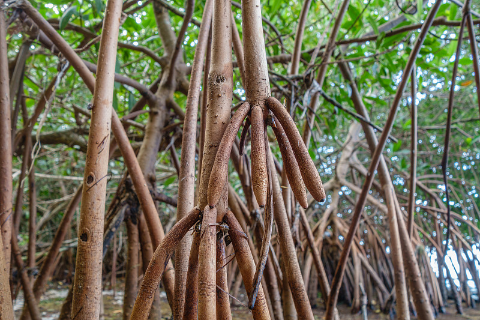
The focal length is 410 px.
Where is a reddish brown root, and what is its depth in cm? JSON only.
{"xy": [299, 150], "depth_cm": 59.9}
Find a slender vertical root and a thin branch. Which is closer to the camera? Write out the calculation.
Slender vertical root: pixel (266, 235), depth ≈ 59.0 cm
Thin branch: pixel (449, 134), depth ≈ 128.4 cm
Comparison: 59.0 < 128.4
Answer: slender vertical root
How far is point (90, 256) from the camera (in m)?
0.788
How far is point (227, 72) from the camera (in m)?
0.738
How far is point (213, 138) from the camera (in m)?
0.683
